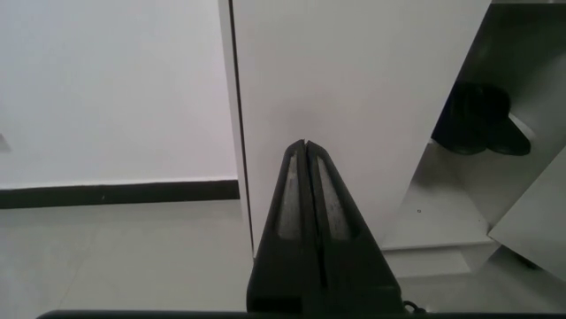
**Question:** Compute the depth of the spot at pixel [199, 57] in camera coordinates.
**Answer:** 534 mm

**Question:** Compute the depth of the spot at pixel [152, 15] in camera coordinates.
**Answer:** 483 mm

**Question:** Compute the depth of the spot at pixel [406, 106] in camera coordinates.
**Answer:** 330 mm

**Question:** Compute the depth of the spot at pixel [168, 283] in camera coordinates.
**Answer:** 633 mm

**Question:** Compute the depth of the spot at pixel [470, 62] in camera coordinates.
**Answer:** 586 mm

